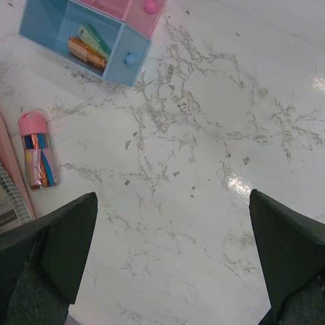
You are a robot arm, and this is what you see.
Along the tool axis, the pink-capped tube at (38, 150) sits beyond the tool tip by 21.6 centimeters.
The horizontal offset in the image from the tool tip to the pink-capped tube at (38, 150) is 22.4 centimeters to the left.
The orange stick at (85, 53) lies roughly 34.3 centimeters from the fingertips.
